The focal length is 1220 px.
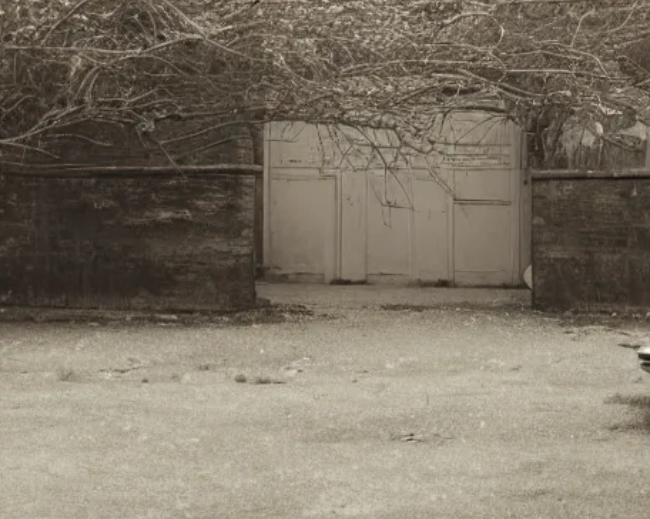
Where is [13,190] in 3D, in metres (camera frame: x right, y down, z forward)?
(-3.67, -0.82, 14.55)

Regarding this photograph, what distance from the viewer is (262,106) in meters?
13.8

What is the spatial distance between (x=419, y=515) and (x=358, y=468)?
108 centimetres

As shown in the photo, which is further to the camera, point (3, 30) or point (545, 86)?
point (545, 86)

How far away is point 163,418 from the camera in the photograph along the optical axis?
27.1ft

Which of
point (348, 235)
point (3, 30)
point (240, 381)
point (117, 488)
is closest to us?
point (117, 488)

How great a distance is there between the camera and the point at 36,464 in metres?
6.84

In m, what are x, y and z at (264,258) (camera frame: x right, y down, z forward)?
(-0.85, -0.01, 17.24)

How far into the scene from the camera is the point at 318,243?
1705 cm

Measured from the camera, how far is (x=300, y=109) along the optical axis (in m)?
13.5

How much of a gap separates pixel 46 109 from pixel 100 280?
6.87 feet

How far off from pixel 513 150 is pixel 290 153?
10.1 feet

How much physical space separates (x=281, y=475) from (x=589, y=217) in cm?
874

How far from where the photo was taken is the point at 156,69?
44.3ft

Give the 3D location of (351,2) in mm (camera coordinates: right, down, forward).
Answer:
(254, -2487, 11750)

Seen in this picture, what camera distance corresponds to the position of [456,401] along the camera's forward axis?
8.87 m

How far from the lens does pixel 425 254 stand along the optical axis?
55.5 feet

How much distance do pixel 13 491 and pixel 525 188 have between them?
1152 centimetres

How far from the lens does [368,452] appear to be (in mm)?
7119

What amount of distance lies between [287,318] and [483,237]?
391 centimetres

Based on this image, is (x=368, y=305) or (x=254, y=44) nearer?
(x=254, y=44)

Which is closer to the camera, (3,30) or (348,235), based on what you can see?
(3,30)

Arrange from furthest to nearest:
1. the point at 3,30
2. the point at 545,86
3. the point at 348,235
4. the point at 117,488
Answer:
the point at 348,235 → the point at 545,86 → the point at 3,30 → the point at 117,488
